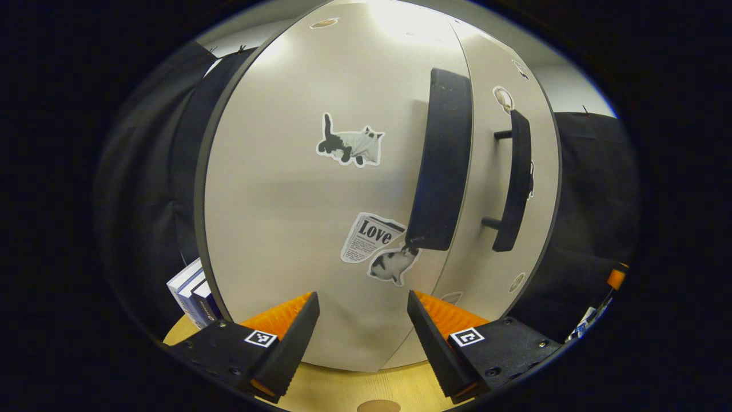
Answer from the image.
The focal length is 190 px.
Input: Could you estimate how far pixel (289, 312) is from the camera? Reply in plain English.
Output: The depth of pixel (289, 312) is 4.1 inches.
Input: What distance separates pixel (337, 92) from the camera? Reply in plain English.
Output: The camera is separated from pixel (337, 92) by 4.9 inches.
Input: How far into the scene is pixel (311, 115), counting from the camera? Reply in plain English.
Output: From the viewpoint of this photo, pixel (311, 115) is 4.9 inches away.
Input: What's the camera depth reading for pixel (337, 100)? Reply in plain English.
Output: Along the camera's viewing axis, pixel (337, 100) is 5.0 inches out.
